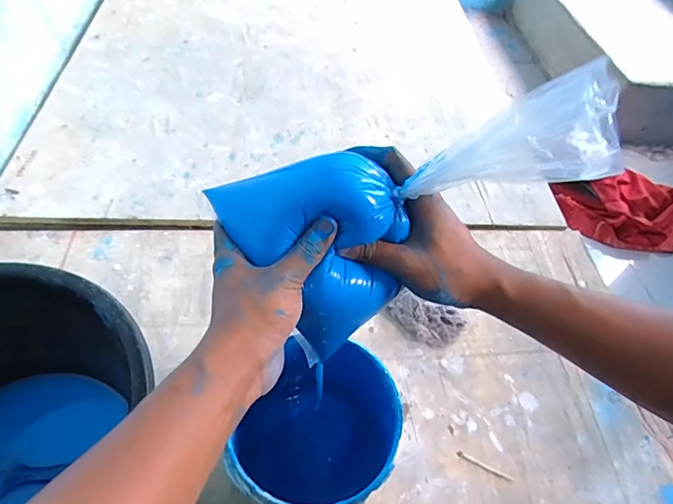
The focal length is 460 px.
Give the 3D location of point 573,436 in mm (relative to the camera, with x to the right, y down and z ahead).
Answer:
(334, 261, 645)

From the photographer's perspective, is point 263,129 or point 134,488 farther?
point 263,129

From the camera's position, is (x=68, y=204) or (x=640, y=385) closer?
(x=640, y=385)

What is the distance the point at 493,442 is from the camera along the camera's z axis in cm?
63.1

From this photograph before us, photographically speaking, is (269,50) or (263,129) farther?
(269,50)

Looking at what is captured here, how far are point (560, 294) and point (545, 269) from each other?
51.6cm

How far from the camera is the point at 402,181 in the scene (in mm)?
358

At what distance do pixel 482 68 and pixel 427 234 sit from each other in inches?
42.76

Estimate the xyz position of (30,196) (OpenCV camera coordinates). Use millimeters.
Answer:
(-536, -98, 798)

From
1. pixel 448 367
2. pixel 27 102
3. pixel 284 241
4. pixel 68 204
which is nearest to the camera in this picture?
pixel 284 241

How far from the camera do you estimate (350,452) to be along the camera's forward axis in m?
0.60

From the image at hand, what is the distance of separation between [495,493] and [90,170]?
852 millimetres

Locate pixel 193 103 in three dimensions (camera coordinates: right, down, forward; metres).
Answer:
(-0.315, -0.326, 1.001)

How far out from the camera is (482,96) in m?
1.13

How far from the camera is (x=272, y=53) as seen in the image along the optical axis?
1141mm

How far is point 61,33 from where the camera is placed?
3.461 ft

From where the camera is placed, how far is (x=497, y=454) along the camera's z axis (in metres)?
0.62

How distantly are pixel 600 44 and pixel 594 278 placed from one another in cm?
69.0

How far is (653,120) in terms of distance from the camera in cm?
111.4

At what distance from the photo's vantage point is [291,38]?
1.19m

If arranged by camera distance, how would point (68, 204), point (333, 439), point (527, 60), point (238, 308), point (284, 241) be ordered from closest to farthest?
1. point (238, 308)
2. point (284, 241)
3. point (333, 439)
4. point (68, 204)
5. point (527, 60)

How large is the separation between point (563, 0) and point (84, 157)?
128.5 cm

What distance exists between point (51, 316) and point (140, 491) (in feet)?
1.22
